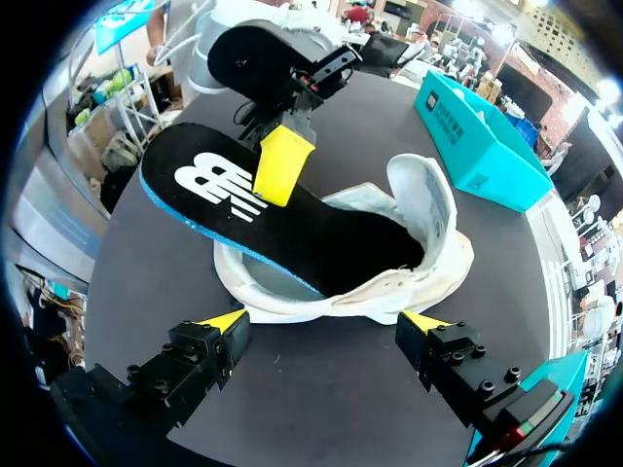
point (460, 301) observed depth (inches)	9.4
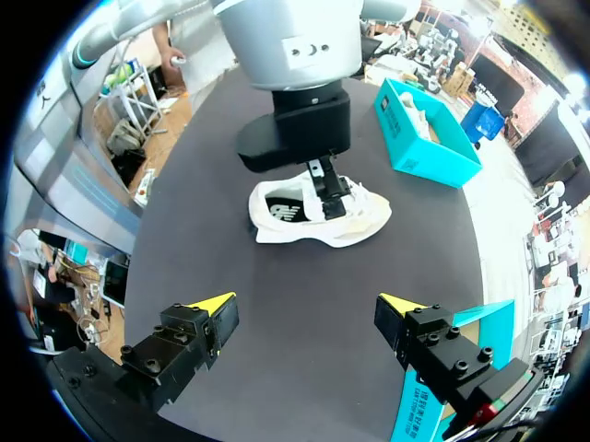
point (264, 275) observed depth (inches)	13.8
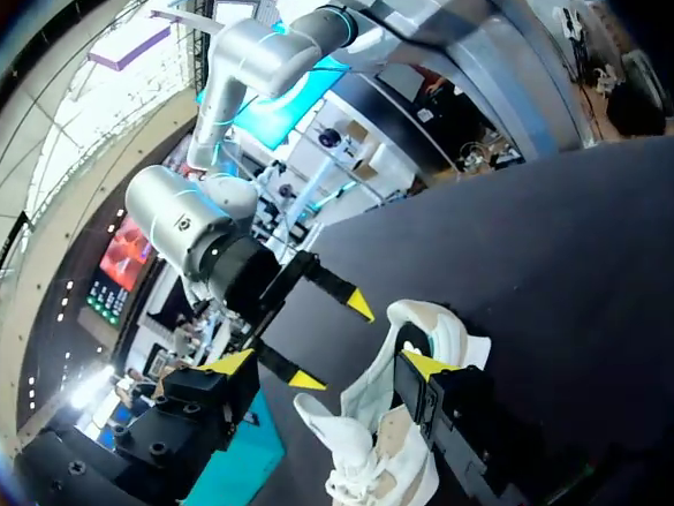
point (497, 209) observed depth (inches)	12.8
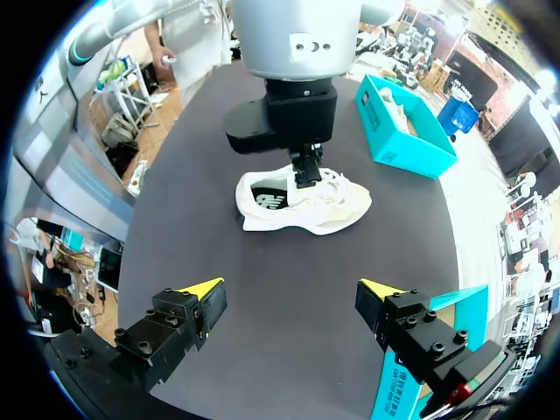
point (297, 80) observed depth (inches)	4.2
